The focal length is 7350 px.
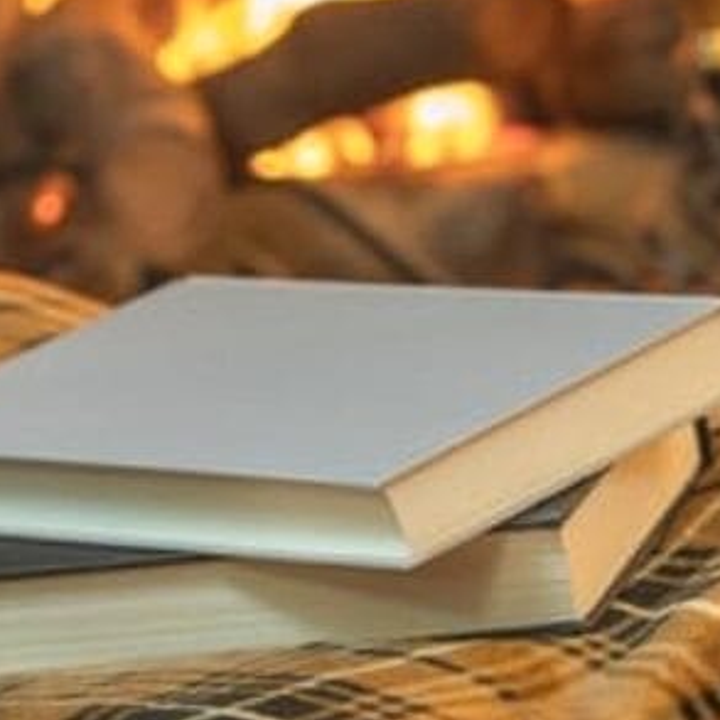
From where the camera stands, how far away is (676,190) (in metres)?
3.58

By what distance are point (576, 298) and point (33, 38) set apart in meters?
1.99

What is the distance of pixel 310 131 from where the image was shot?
3700 millimetres

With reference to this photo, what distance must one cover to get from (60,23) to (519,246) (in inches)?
10.6

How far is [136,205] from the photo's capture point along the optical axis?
11.7ft

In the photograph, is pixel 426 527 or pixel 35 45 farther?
pixel 35 45

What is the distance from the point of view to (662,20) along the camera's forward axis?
376cm

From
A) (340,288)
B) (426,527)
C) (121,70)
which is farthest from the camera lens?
(121,70)

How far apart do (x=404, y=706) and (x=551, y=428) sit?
0.41 feet

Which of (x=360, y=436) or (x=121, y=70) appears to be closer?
(x=360, y=436)

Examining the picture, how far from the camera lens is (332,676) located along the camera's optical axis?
151cm

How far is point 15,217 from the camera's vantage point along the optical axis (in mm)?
3772

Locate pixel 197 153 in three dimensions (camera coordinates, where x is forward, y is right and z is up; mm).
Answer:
(3587, -79, 101)

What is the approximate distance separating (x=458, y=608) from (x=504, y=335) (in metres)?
0.15

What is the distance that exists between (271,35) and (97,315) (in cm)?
183

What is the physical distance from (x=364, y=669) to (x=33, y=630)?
4.1 inches

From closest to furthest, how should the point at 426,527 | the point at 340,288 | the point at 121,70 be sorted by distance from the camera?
the point at 426,527 → the point at 340,288 → the point at 121,70

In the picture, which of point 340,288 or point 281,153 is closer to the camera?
point 340,288

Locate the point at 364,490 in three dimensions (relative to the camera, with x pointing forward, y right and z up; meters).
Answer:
(1.50, 0.00, -0.03)

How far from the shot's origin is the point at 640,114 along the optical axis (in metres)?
3.79

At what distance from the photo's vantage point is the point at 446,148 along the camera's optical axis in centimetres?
379

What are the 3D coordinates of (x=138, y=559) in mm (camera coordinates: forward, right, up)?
(1562, -47, -42)

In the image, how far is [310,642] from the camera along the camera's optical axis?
5.12 feet
